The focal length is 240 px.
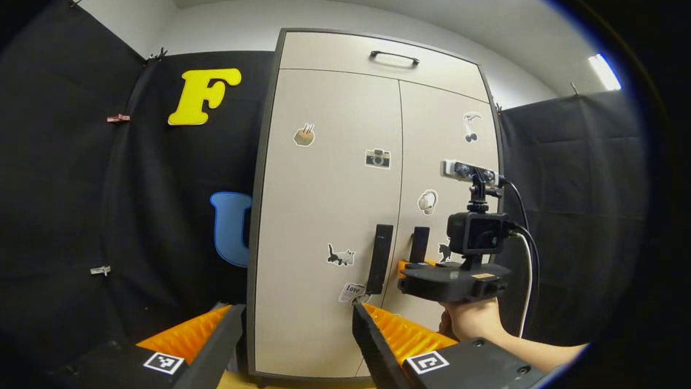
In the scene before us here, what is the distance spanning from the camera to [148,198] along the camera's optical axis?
65.6 cm

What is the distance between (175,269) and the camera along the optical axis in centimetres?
70.7

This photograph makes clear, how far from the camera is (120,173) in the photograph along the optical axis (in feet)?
1.942

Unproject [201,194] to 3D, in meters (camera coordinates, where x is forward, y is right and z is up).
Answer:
(0.752, -0.532, 0.002)

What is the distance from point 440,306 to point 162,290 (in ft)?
3.378

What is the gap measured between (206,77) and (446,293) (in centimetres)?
110.6

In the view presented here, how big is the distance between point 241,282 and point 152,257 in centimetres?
39.8

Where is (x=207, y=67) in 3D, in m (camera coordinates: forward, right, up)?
(0.755, -0.569, 0.656)

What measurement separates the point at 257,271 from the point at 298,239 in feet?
0.375

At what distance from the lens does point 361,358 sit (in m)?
0.446

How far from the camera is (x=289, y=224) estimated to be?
0.422 m

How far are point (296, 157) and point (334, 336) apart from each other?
17.53 inches

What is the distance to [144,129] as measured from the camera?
2.104 ft

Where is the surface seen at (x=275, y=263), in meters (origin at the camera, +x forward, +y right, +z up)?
(0.417, -0.131, -0.151)

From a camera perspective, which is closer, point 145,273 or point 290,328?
point 290,328

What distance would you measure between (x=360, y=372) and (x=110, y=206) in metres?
1.094

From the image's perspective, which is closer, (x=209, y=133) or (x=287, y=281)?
(x=287, y=281)

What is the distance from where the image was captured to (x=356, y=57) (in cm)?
45.3

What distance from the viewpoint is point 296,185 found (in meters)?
0.426

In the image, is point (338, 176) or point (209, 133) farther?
point (209, 133)

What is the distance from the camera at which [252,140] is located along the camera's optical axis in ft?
2.632
